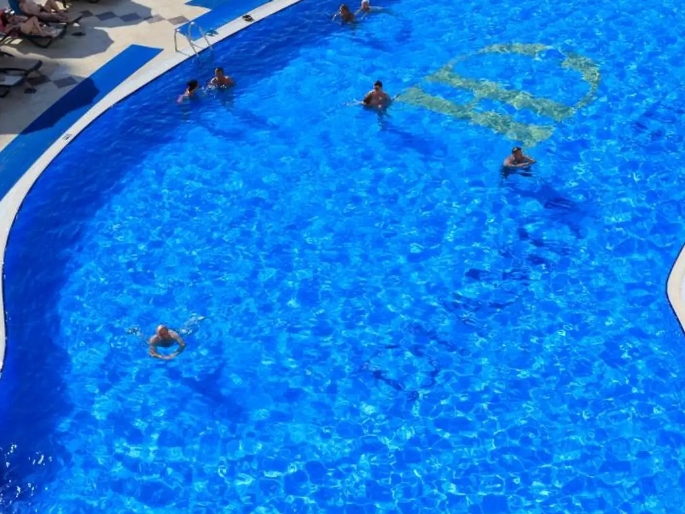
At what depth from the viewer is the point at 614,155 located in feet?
66.3

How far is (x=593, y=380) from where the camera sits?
607 inches

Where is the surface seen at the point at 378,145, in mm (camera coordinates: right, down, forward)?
(714, -2168, 20955)

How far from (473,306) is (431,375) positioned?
1714mm

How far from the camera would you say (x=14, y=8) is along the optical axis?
25241 mm

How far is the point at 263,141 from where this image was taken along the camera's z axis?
21424mm

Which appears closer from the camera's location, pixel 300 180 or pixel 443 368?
pixel 443 368

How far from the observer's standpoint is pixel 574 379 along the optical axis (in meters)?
15.5

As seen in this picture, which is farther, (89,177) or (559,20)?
(559,20)

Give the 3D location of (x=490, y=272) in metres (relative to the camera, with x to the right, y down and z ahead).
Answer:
(2.45, 0.26, 17.65)

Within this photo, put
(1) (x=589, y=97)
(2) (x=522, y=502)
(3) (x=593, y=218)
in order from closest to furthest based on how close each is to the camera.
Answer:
(2) (x=522, y=502) → (3) (x=593, y=218) → (1) (x=589, y=97)

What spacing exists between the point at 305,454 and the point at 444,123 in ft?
29.2

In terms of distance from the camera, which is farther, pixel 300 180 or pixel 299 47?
pixel 299 47

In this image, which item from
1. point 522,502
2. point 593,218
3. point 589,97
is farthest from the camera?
point 589,97

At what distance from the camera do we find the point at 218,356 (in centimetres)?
1652

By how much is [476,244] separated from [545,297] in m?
1.80

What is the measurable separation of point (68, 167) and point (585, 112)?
10.1 meters

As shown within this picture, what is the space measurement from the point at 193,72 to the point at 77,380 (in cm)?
938

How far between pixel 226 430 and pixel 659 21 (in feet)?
50.4

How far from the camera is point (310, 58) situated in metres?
24.0

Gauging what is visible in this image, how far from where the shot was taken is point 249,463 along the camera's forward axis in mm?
14754

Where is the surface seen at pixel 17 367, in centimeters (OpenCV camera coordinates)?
(-475, 164, 1644)

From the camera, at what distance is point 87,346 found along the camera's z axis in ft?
55.3
